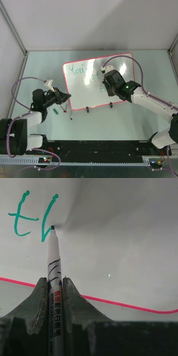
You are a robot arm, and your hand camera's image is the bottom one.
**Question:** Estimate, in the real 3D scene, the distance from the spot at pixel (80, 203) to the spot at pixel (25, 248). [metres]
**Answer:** Looks like 0.079 m.

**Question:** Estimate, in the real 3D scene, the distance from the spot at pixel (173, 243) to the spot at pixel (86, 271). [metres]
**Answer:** Looks like 0.088 m.

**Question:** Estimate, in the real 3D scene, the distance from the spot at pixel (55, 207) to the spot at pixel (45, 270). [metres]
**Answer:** Looks like 0.089 m.

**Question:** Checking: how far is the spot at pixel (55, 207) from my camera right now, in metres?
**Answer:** About 0.160 m.

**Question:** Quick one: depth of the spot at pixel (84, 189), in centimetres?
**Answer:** Maybe 14.8 cm.

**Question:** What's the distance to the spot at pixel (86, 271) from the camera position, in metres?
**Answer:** It's 0.227 m away.

